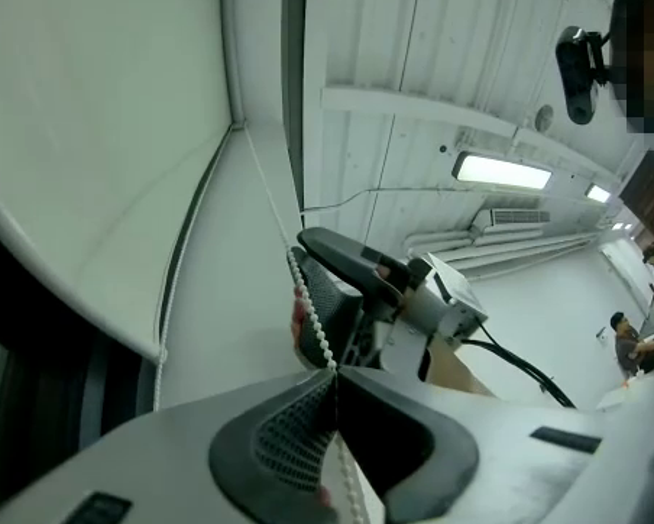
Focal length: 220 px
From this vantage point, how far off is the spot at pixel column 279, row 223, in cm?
Roughly 40.9 centimetres from the viewpoint.

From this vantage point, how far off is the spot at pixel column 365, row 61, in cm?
Roughly 91.1 centimetres from the viewpoint.

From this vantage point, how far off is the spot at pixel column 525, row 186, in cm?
Roughly 137.7 centimetres from the viewpoint.

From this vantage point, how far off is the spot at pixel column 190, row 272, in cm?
Roughly 32.5 centimetres from the viewpoint.

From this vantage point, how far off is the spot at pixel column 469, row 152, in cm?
Roughly 114.2 centimetres from the viewpoint.

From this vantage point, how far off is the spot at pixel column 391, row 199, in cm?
Roughly 170.2 centimetres from the viewpoint.

